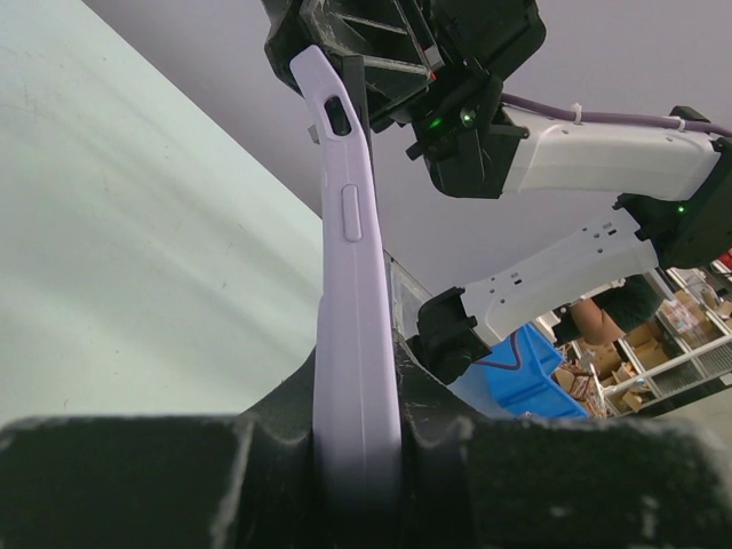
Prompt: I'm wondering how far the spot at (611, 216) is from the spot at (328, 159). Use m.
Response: 0.437

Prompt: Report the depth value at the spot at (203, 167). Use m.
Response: 0.537

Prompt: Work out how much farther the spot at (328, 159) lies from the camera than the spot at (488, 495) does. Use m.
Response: 0.081

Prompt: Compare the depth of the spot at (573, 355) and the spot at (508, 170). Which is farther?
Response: spot at (573, 355)

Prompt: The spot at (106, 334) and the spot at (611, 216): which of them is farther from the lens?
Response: spot at (611, 216)

